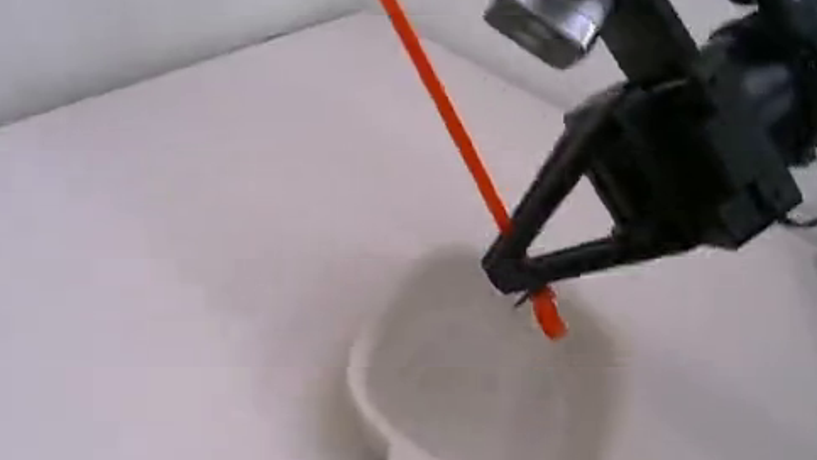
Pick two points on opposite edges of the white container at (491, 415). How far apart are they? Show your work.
Physical size ≈ 14.6 cm
Edge pixels: (355, 343), (608, 456)
Size in the image = √((608 − 355)² + (456 − 343)²) = 277 px
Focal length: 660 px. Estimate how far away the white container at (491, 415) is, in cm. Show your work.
Distance from the camera = focal length × physical size ÷ size in the image = 660 × 14.6 ÷ 277 = 34.8 cm
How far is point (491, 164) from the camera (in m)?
0.66
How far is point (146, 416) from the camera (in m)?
0.30
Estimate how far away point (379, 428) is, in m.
0.29
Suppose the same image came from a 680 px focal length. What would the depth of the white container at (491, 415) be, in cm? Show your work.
Distance from the camera = focal length × physical size ÷ size in the image = 680 × 14.6 ÷ 277 = 35.8 cm
